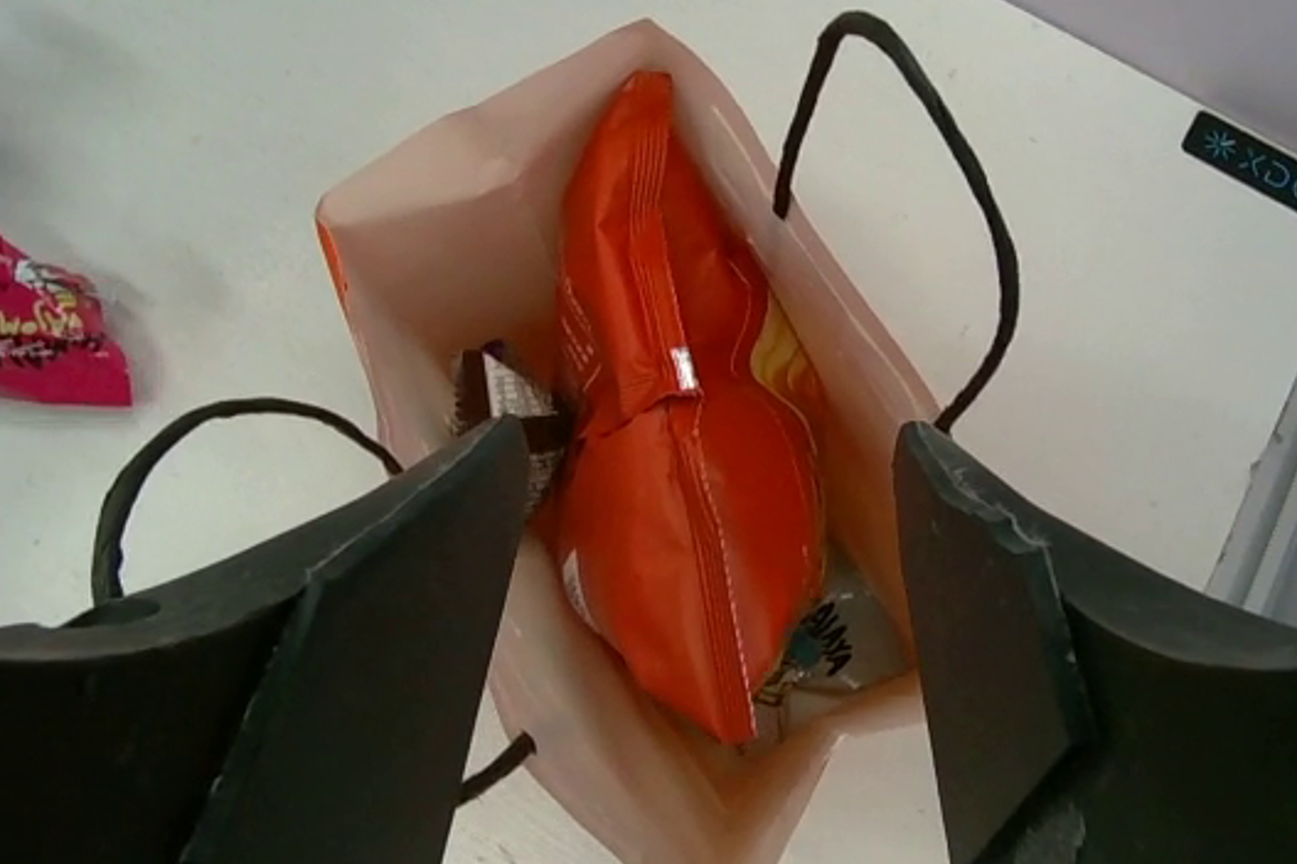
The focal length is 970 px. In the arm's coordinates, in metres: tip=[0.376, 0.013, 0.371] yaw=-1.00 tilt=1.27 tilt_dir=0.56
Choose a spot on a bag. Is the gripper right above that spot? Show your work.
Bag: at (441, 235)
Spot straight below the gripper: (704, 547)
Offset right in the picture: about -0.081 m
Offset up in the picture: about 0.095 m
Picture right, in the arm's axes = (cos(yaw), sin(yaw)) = (cos(-1.00), sin(-1.00)) = (0.540, -0.841)
Picture up, in the arm's axes = (-sin(yaw), cos(yaw)) = (0.841, 0.540)
Move = offset right * picture right + offset up * picture up = -0.081 * (0.540, -0.841) + 0.095 * (0.841, 0.540) = (0.036, 0.119) m
New position = tip + move = (0.376, 0.013) + (0.036, 0.119) = (0.412, 0.132) m
Distance to move = sqrt(0.036^2 + 0.119^2) = 0.124 m
Lined up (within 0.02 m)? 0.124 >= 0.02, so no
